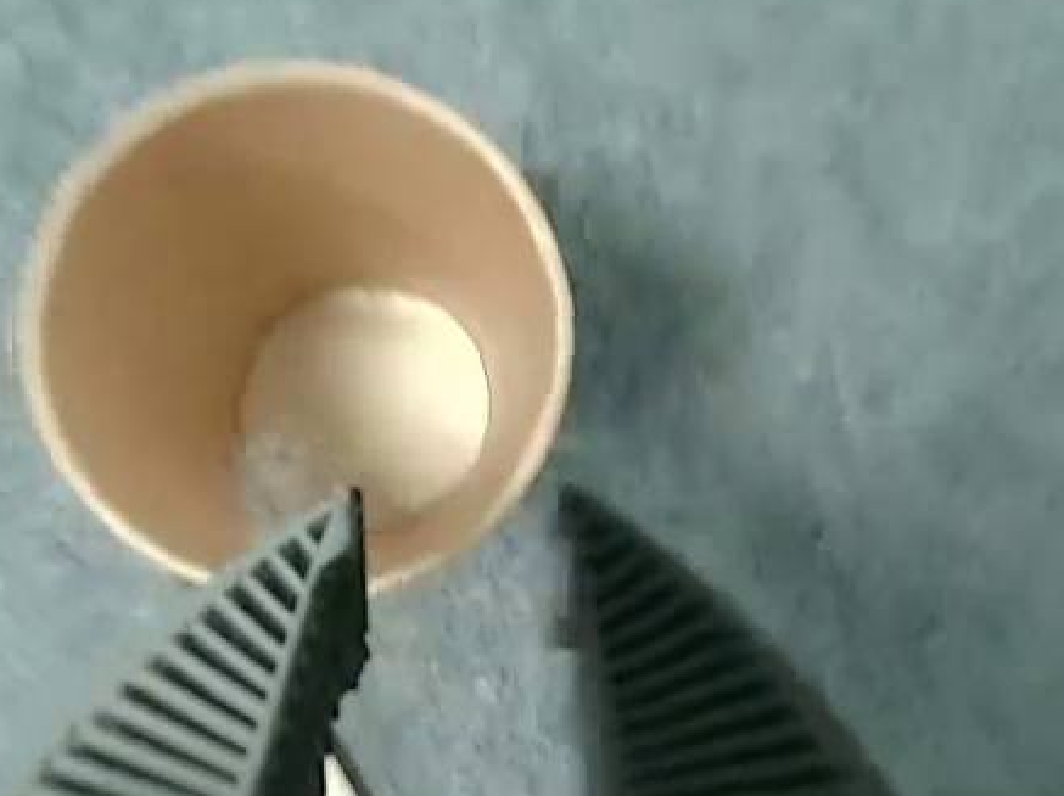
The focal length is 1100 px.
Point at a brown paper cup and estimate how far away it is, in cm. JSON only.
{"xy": [298, 295], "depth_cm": 22.6}
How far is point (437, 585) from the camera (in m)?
0.22
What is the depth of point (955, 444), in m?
0.22
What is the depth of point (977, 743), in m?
0.22
